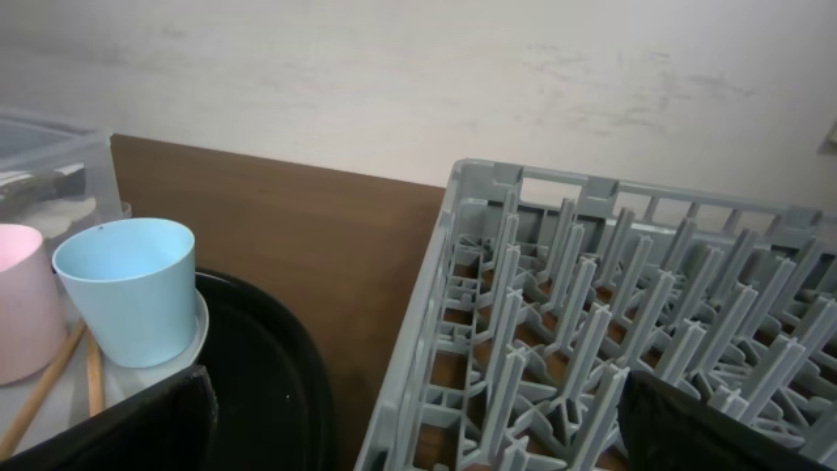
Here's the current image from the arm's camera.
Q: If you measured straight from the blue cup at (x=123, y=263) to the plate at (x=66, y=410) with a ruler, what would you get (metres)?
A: 0.095
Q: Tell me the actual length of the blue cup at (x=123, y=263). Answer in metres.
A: 0.097
